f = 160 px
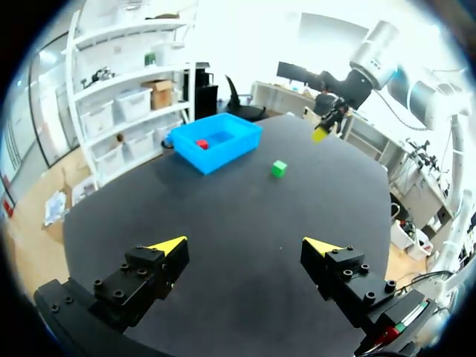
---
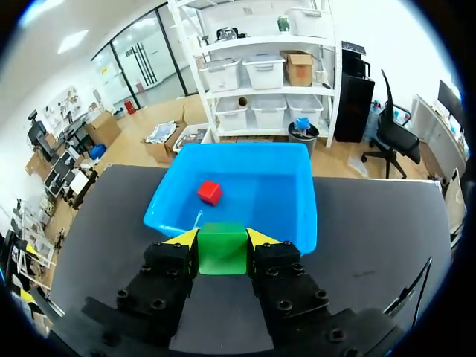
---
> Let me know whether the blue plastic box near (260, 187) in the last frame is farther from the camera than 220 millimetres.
Yes
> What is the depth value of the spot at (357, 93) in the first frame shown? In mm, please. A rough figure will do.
215
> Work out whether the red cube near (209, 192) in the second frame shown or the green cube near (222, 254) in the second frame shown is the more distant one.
red cube
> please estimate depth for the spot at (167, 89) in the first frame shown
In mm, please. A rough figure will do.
1080
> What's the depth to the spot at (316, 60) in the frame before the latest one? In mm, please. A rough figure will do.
2154
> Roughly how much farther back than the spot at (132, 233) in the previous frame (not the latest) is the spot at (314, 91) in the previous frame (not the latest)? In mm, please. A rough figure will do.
2134
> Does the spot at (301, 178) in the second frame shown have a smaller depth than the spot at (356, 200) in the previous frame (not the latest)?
Yes
